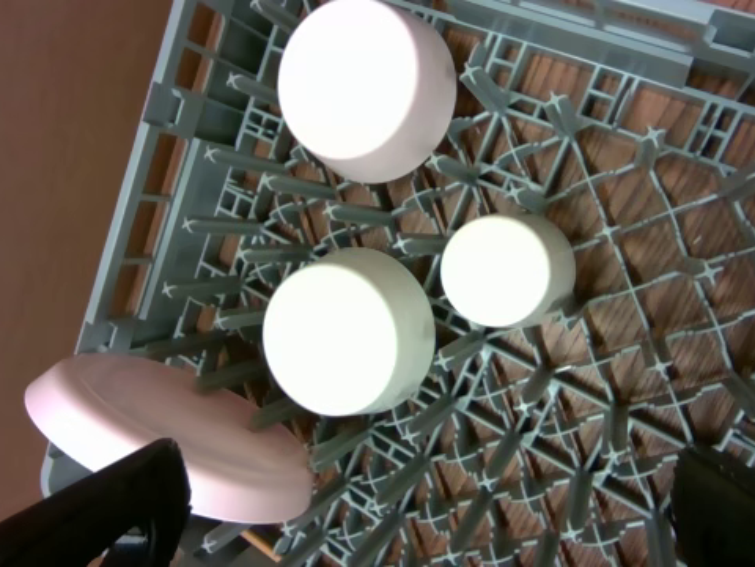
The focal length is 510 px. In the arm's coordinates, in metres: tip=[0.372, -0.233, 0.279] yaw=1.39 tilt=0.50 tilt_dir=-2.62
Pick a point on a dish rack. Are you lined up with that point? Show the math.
Dish rack: pixel (703, 131)
Spot straight below the gripper: (559, 315)
Error right in the image ≈ 0.086 m
Error up in the image ≈ 0.119 m
Image right, in the arm's axes = (cos(yaw), sin(yaw)) = (cos(1.39), sin(1.39)) = (0.180, 0.984)
Image up, in the arm's axes = (-sin(yaw), cos(yaw)) = (-0.984, 0.180)
Move = error right × image right + error up × image up = 0.086 × (0.180, 0.984) + 0.119 × (-0.984, 0.180) = (-0.102, 0.106) m
Goal = tip + move = (0.372, -0.233) + (-0.102, 0.106) = (0.270, -0.127) m
Distance to move = √((-0.102)² + 0.106²) = 0.147 m
Lined up (within 0.02 m)? 0.147 ≥ 0.02, so no
